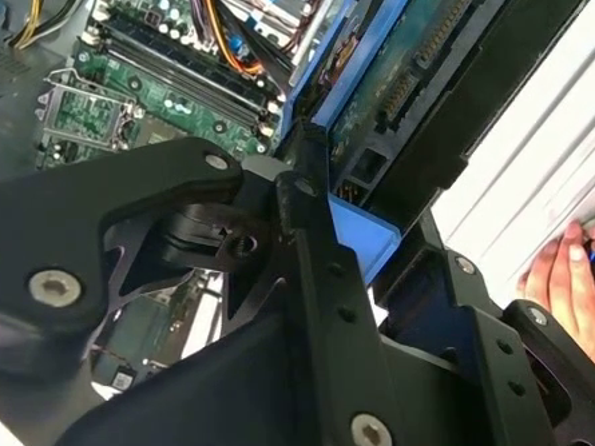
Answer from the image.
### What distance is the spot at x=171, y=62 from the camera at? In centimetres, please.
40.6 cm

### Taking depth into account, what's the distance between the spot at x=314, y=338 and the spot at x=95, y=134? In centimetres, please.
42.9 cm

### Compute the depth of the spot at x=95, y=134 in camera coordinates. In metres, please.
0.458 m

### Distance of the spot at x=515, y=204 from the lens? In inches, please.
19.0 in

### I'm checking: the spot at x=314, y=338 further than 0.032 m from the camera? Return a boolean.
true

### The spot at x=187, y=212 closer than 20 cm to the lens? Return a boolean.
true

